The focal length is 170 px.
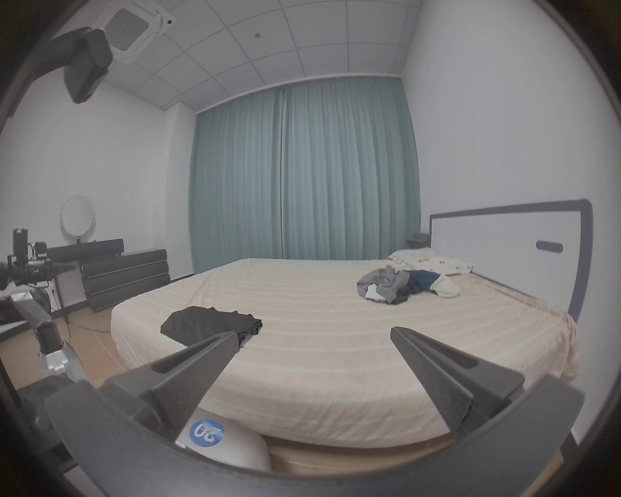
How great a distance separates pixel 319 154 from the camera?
189.4 centimetres

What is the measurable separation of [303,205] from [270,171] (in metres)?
0.635

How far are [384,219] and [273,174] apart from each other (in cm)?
149.5

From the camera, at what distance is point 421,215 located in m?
1.720

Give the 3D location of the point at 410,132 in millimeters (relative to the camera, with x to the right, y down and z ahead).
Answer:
(1241, -1429, 1628)

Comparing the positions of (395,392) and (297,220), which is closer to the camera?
(395,392)

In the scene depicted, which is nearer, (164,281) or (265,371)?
(265,371)

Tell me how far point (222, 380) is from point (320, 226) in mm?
1822

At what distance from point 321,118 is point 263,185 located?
115.1 cm

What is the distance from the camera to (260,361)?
1.203 ft

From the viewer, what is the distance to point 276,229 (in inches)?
83.18

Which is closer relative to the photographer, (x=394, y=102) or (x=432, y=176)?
(x=432, y=176)

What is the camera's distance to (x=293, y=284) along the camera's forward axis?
3.182 ft

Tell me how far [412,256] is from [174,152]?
3.341 metres

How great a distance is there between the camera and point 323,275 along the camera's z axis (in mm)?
1153

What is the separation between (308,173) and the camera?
6.403 ft

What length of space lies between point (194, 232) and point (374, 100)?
3250mm

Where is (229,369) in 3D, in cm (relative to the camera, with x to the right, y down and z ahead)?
(-20.0, 30.0, 33.6)

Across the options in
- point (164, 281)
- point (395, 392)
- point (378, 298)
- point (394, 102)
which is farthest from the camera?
point (164, 281)

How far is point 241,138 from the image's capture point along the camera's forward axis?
2.056m

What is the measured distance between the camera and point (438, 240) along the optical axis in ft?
4.369

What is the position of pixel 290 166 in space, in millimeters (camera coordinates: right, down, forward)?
(-249, -1036, 1978)

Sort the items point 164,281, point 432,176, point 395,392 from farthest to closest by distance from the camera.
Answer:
1. point 164,281
2. point 432,176
3. point 395,392
